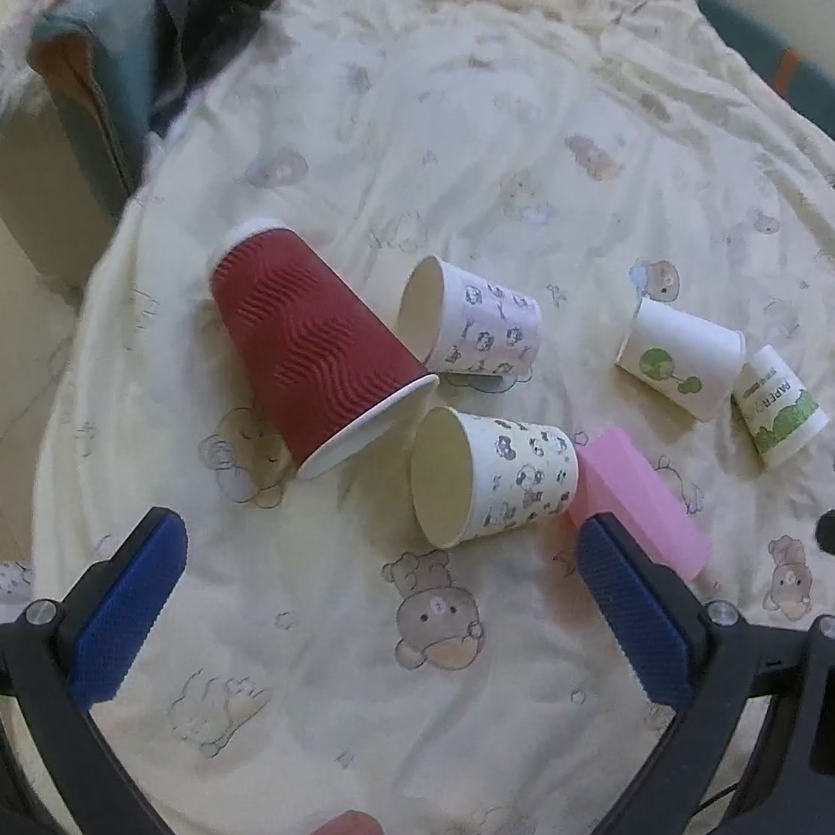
Along whichever side is longest, how long is the bear-print cup located at [490, 475]?
Answer: approx. 9.0 centimetres
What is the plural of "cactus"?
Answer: The plural of "cactus" is "cacti" or "cactuses".
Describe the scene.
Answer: Several cups lie on their sides on a cream sheet printed with cartoon bears. One is dark red and ribbed, one is plain pink, and the others are pale with printed designs. A gripper with blue pads reaches in from the bottom of the view.
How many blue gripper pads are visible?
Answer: Two
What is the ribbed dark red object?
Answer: A paper cup
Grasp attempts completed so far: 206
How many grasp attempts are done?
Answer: 206 grasp attempts
